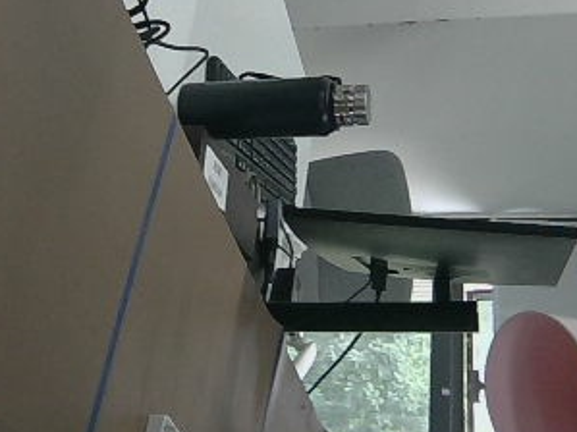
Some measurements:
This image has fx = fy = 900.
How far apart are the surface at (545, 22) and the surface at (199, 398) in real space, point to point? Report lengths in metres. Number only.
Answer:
1.74
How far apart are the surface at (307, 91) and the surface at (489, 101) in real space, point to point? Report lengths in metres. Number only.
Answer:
1.62
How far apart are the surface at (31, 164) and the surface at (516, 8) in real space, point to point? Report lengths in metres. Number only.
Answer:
1.95
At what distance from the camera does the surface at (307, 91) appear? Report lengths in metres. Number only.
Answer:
1.03
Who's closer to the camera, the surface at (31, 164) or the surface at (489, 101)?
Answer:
surface at (31, 164)
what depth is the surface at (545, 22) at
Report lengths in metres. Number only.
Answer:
2.27
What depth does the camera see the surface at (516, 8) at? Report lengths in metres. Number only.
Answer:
2.27
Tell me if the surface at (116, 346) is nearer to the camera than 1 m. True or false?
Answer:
True.
